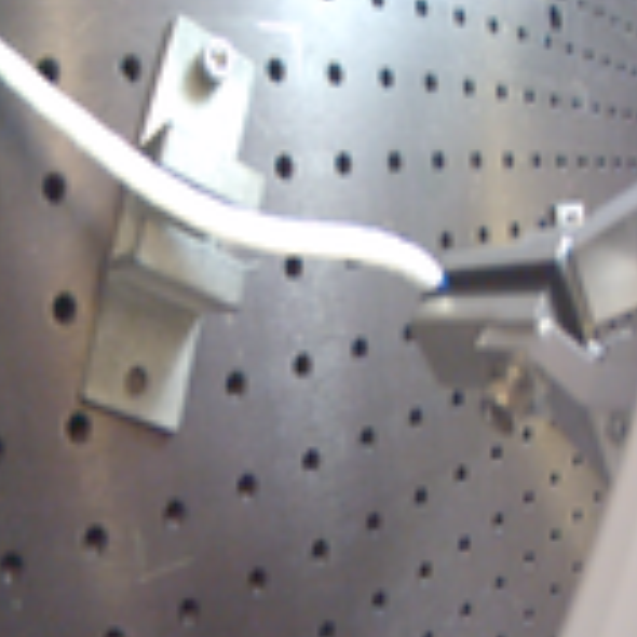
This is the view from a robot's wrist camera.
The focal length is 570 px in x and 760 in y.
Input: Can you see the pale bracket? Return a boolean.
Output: true
